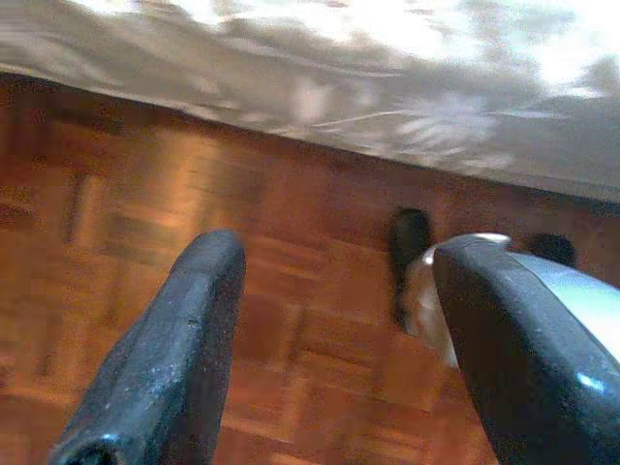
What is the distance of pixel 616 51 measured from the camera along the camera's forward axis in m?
0.221

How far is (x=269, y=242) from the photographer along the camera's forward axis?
2.203 feet

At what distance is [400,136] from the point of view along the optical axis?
1.143 ft

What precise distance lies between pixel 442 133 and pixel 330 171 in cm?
32.5

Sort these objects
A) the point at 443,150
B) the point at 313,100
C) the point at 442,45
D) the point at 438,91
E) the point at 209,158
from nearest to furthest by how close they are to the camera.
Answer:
the point at 442,45, the point at 438,91, the point at 313,100, the point at 443,150, the point at 209,158

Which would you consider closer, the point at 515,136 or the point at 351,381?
the point at 515,136

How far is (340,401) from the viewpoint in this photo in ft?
2.329

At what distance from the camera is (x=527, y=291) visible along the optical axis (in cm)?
6.9

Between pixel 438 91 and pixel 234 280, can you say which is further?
pixel 438 91

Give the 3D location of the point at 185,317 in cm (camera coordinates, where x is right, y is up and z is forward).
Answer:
(-2.0, -1.4, 6.3)

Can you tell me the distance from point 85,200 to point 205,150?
259 millimetres

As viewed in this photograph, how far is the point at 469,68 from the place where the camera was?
23.8 cm

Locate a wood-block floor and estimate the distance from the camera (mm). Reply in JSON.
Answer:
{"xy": [107, 295], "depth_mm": 713}

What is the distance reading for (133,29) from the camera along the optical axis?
24.7 cm

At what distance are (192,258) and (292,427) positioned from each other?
28.95 inches

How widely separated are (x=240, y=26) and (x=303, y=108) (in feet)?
0.293

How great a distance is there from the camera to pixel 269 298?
2.255 feet

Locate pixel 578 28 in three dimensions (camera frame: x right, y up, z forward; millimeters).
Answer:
(152, 116, 217)
